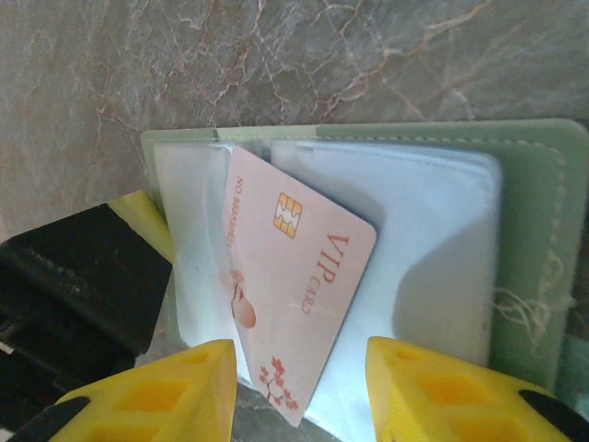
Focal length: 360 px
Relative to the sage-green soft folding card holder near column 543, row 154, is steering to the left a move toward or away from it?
away from
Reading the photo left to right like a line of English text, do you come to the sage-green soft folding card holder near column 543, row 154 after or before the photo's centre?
after
